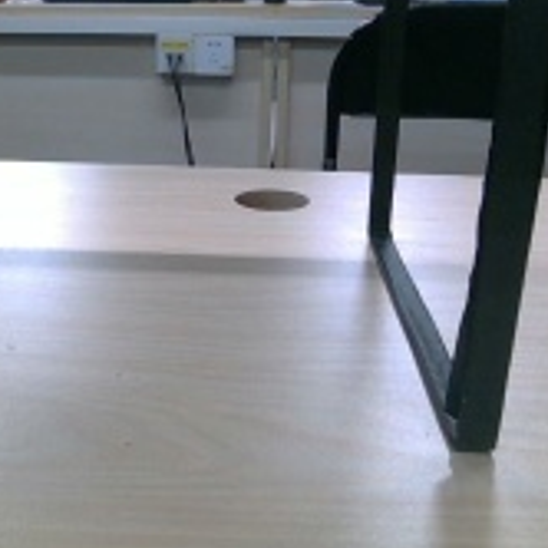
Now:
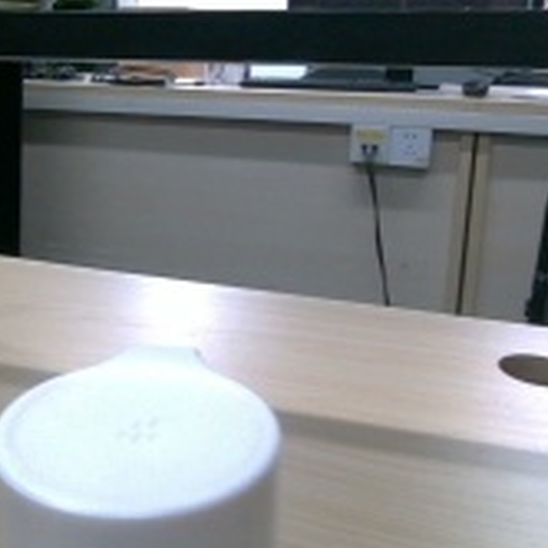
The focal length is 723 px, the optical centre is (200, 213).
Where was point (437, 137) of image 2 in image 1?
[239, 44]
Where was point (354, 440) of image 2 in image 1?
[112, 272]
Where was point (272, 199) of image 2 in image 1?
[83, 116]
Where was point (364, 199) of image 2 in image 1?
[175, 111]
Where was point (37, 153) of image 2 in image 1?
out of view
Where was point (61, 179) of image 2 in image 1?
out of view
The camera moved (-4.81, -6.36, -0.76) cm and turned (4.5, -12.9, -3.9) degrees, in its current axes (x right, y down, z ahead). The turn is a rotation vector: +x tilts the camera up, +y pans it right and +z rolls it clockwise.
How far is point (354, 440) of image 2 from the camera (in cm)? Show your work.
Match in image 1: (112, 272)
Lens distortion: small
Corrected for the turn = (112, 272) rotated by (-4.5, 12.9, 3.9) degrees = (270, 329)
Disparity in y = 329 − 440 = -111 px
Pixels from centre = 329 − 213 = 116 px
Depth = (focal length × move down − pixels from centre × move ahead) ÷ disparity = (723 × (-6.36) − 116 × (-0.76)) ÷ (-111) = (-4598.28 − (-88.16)) ÷ (-111) = -4510.12 ÷ (-111) = 40.6 cm
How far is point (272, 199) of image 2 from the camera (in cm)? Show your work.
Match in image 1: (83, 116)
Lens distortion: small
Corrected for the turn = (83, 116) rotated by (-4.5, 12.9, 3.9) degrees = (252, 172)
Disparity in y = 172 − 199 = -27 px
Pixels from centre = 172 − 213 = -41 px
Depth = (focal length × move down − pixels from centre × move ahead) ÷ disparity = (723 × (-6.36) − (-41) × (-0.76)) ÷ (-27) = (-4598.28 − 31.16) ÷ (-27) = -4629.44 ÷ (-27) = 171.5 cm
